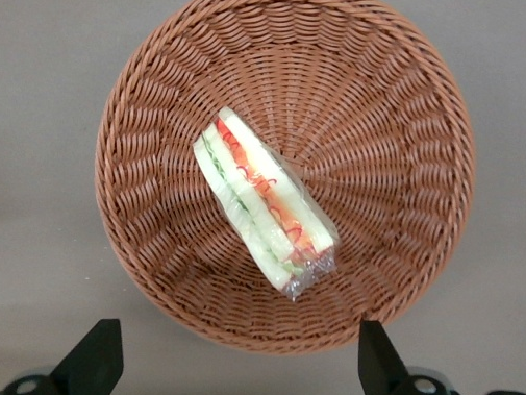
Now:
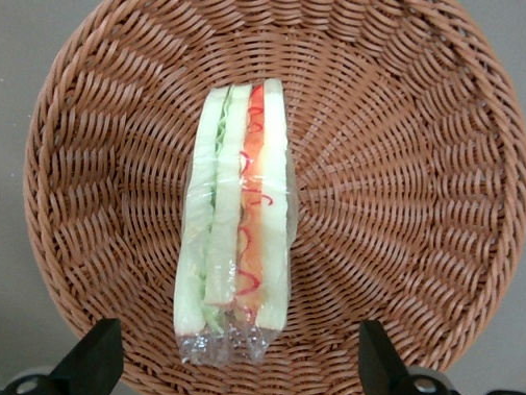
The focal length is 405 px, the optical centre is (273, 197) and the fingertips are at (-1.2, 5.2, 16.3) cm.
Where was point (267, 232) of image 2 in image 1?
[285, 198]
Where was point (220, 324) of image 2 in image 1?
[297, 266]
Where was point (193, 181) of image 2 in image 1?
[224, 204]
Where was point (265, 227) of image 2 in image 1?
[282, 197]
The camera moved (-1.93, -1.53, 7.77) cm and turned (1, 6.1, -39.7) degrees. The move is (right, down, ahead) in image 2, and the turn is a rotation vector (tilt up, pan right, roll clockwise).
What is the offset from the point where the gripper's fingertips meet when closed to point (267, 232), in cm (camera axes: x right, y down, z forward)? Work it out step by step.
Same point in image 1: (285, 198)
Lens distortion: small
With the camera's turn undone = (285, 198) rotated by (-1, -6.1, 39.7) degrees = (239, 198)
Parallax in y = 198 - 232 = -34 px
Pixels from centre = 198 - 197 = 1 px
Depth = (focal length · move down - pixels from centre · move ahead) / parallax = (405 · (-1.53) - 1 · 7.77) / (-34) = (-619.65 - 7.77) / (-34) = -627.42 / (-34) = 18.5 cm
Right of the camera = (x - centre x) · depth / focal length = (267 - 273) · 18.5 / 405 = -0.3 cm
Down from the camera = (y - centre y) · depth / focal length = (232 - 197) · 18.5 / 405 = 1.6 cm
Offset = (right, down, depth) - fingertips = (-0.3, 1.6, 18.5) - (-1.2, 5.2, 16.3) = (0.9, -3.6, 2.2) cm
Between the fingers? no
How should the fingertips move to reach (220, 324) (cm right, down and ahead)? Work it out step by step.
Same point in image 1: (297, 266)
Lens distortion: small
With the camera's turn undone = (297, 266) rotated by (-1, -6.1, 39.7) degrees = (205, 258)
Parallax in y = 258 - 324 = -66 px
Pixels from centre = 258 - 197 = 61 px
Depth = (focal length · move down - pixels from centre · move ahead) / parallax = (405 · (-1.53) - 61 · 7.77) / (-66) = (-619.65 - 473.97) / (-66) = -1093.62 / (-66) = 16.6 cm
Right of the camera = (x - centre x) · depth / focal length = (220 - 273) · 16.6 / 405 = -2.2 cm
Down from the camera = (y - centre y) · depth / focal length = (324 - 197) · 16.6 / 405 = 5.2 cm
Offset = (right, down, depth) - fingertips = (-2.2, 5.2, 16.6) - (-1.2, 5.2, 16.3) = (-1.0, 0.0, 0.3) cm
Between the fingers? yes
